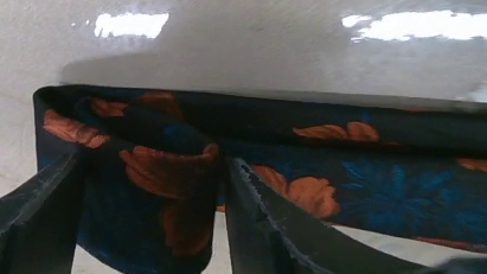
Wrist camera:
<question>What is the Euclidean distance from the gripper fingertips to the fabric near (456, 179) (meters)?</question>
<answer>0.099</answer>
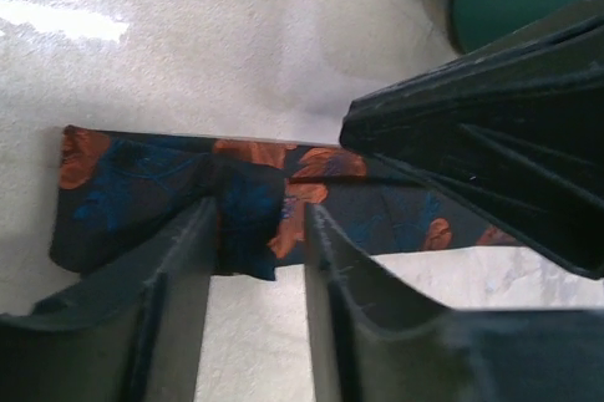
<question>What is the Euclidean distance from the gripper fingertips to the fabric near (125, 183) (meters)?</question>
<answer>0.041</answer>
